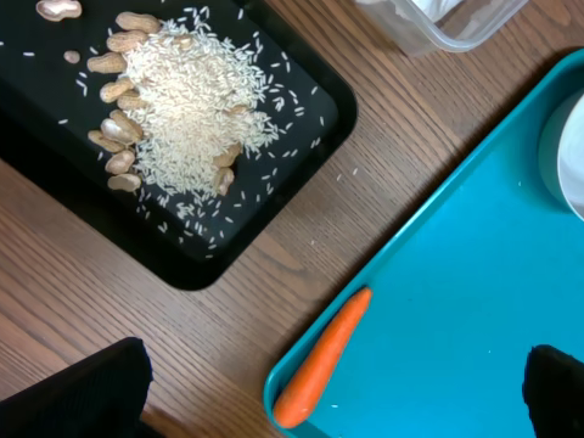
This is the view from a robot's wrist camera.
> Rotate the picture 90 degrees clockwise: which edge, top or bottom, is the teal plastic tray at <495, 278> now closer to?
bottom
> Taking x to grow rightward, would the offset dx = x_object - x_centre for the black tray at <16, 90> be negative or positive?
negative
